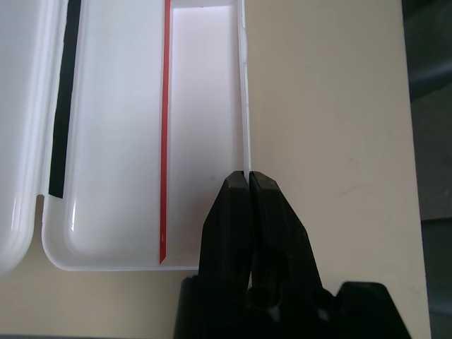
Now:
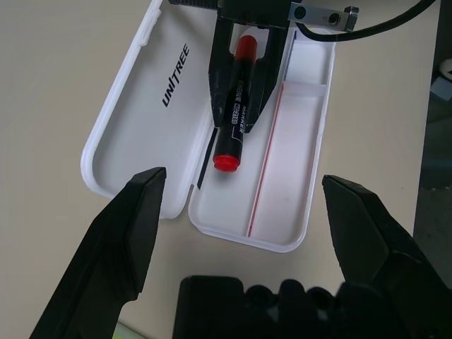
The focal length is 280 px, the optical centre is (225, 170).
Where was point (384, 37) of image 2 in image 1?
out of view
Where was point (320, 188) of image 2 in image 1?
[262, 146]
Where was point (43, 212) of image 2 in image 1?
out of view
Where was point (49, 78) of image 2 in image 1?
out of view
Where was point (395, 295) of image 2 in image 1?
on the gripper
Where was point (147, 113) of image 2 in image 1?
out of view
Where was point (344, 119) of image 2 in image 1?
[275, 30]
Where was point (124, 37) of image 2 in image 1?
out of view
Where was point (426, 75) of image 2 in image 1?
out of view
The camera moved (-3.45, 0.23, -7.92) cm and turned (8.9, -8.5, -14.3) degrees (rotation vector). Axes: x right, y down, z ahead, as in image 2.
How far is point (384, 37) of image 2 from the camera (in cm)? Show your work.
In image 1: out of view, so can't triangulate
Estimated depth: about 24.8 cm
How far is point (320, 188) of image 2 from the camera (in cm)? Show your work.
In image 1: (262, 146)
Lens distortion: small
Without the rotation = (262, 146) rotated by (-8.9, 8.5, 14.3) degrees = (305, 205)
Shift in y = 205 - 188 = 17 px
Pixels from centre = 205 - 170 = 35 px
Depth = (focal length * move down - pixels from centre * move ahead) / shift = (280 * 0.23 - 35 * (-7.92)) / 17 = (64.4 - (-277.2)) / 17 = 341.6 / 17 = 20.1 cm
